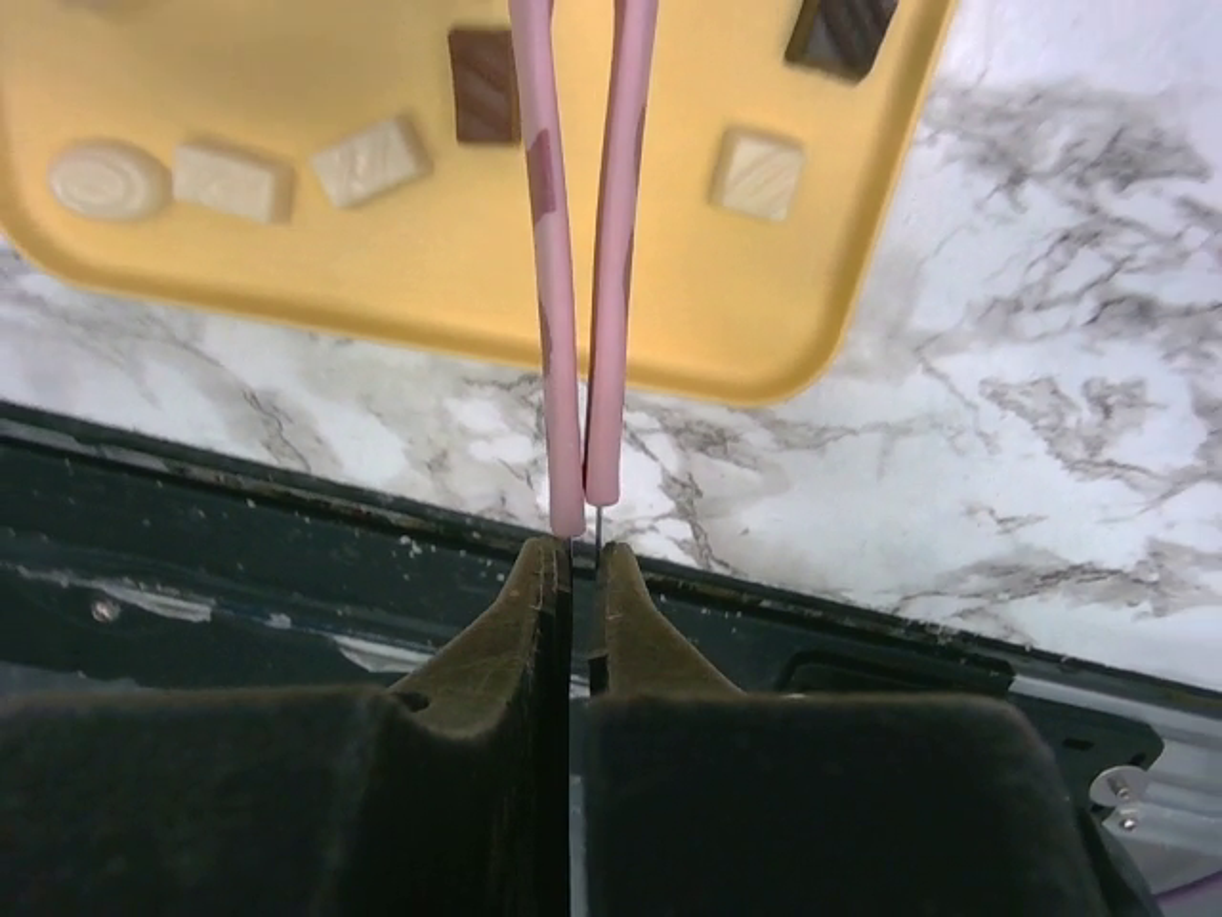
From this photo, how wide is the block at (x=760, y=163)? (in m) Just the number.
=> 0.027
